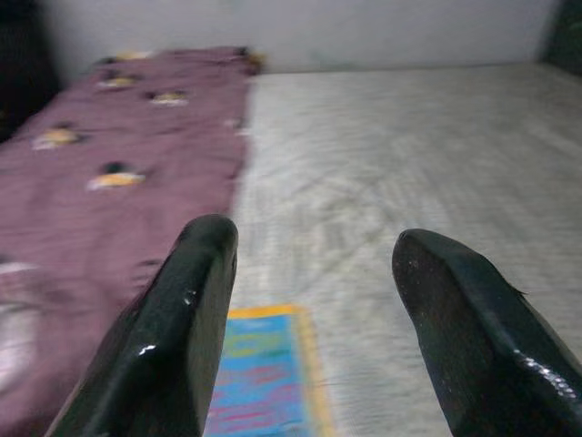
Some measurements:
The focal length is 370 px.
**How far away from the viewer does the point at <340, 409> sit in mm? Digits only.**
406

**Which is the more faraway one, the point at <377, 313> or the point at <514, 190>?**
point at <514, 190>

**Compute the depth of the point at <368, 197> in camera coordinates. Give it in mm. Digits only.**
732

**What distance is the point at <202, 218> from the camera at in mm? Digits only.**
96

**Which of the point at <303, 276> and the point at <342, 192> is at the greater distance from the camera?**
point at <342, 192>

**Report the point-to-point distance between the point at <377, 313> and the point at <342, 192>. Give it in mm. Digits only.**
302

**What's the length of the vector from the point at <202, 218> to the point at <368, 197> in mm? Digits only.**
660

**Give me the direct distance from the point at <303, 276> to the point at <340, 409>. Give it in mm. Digits only.**
204

